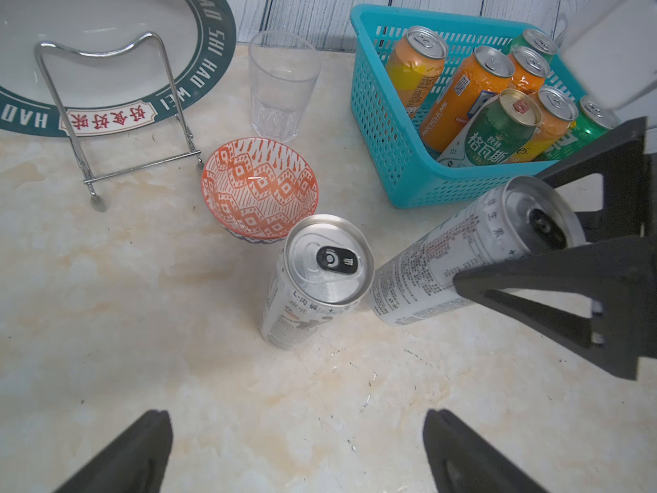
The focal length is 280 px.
Scanning the image column by column from left to right, which do you reach first, the held white can at (461,261) or the free white can at (312,291)?
The free white can.
If a spotlight crossed the photo starting at the left edge, would it light the round plate at (13,63) after or before lighting the centre?
Before.
If a robot that mixes up left and right were told to grab the one on the right in this view, which of the held white can at (461,261) or the free white can at (312,291) would it grab?
The free white can.
To centre the round plate at (13,63) by trimming the frame, which side should I trim, left or right?
Right.
